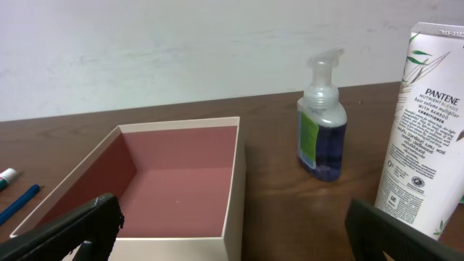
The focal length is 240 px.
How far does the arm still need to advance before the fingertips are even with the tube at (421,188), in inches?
2.9 inches.
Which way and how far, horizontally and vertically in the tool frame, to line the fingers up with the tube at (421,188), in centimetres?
Right by 14.7 centimetres / down by 4.5 centimetres.
